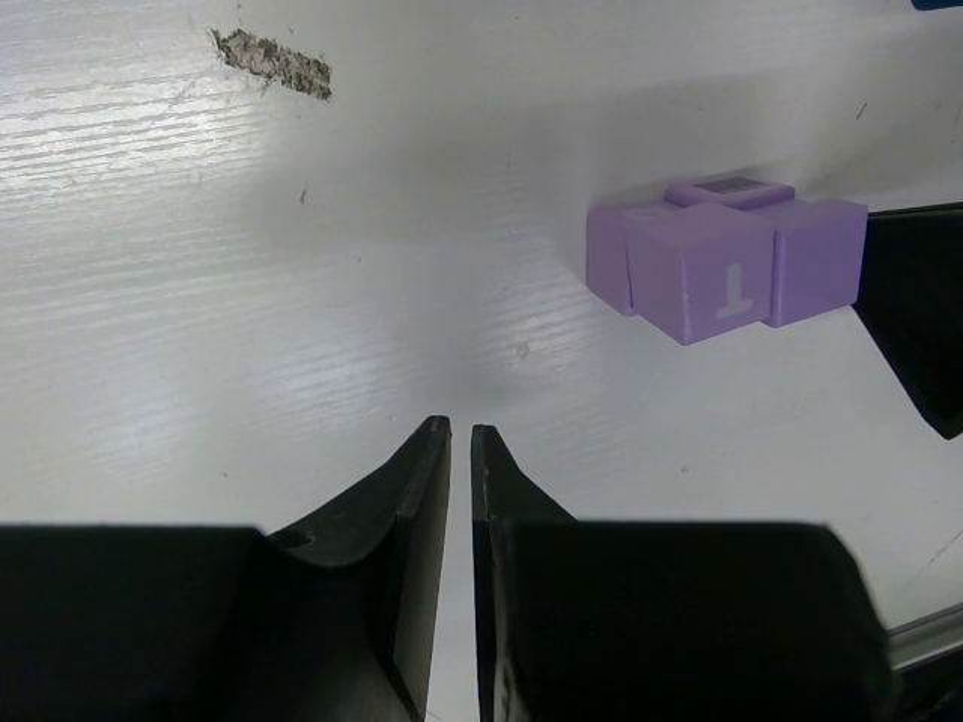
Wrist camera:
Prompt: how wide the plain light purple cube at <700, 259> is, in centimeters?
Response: ~3.9 cm

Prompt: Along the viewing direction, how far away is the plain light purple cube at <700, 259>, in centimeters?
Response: ~15.6 cm

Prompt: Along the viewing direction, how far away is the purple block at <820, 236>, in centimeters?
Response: ~16.3 cm

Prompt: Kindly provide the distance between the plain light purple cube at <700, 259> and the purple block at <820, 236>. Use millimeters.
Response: ~38 mm

